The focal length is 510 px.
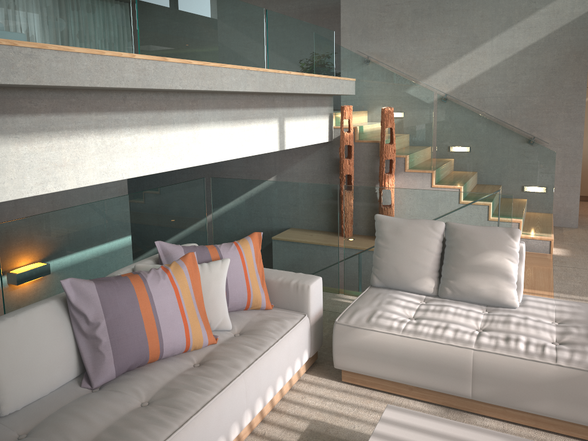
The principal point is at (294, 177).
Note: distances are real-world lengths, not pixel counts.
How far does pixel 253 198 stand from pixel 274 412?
2273 millimetres

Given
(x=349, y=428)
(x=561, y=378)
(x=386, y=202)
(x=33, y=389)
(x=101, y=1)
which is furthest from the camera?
(x=386, y=202)

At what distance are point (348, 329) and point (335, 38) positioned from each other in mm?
8522

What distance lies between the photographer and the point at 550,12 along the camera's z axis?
21.2ft

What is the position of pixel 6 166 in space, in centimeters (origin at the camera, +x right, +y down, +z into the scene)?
(-146, -6, 257)

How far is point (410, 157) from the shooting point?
6.18m

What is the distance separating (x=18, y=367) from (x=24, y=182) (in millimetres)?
966

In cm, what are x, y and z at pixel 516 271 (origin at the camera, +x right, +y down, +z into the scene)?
(138, 58, 315)

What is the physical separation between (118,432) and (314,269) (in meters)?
2.73

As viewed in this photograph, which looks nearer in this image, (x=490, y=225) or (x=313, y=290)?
(x=313, y=290)

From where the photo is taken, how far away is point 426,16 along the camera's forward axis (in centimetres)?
714

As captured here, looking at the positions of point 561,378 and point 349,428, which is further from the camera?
point 349,428

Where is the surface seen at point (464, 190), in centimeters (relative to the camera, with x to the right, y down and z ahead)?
(200, 15, 594)

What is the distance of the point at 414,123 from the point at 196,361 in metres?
4.32

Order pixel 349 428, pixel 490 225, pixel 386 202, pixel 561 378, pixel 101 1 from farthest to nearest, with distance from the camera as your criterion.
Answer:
pixel 386 202, pixel 490 225, pixel 101 1, pixel 349 428, pixel 561 378

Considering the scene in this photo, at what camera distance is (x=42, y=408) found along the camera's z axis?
2.18 m

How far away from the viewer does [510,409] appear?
8.61ft

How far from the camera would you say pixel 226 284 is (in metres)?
3.04

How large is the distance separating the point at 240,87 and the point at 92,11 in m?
1.31

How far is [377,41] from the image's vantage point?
750cm

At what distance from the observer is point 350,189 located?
430 cm

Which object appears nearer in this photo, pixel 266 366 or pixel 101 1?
pixel 266 366

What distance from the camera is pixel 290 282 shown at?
3.15m
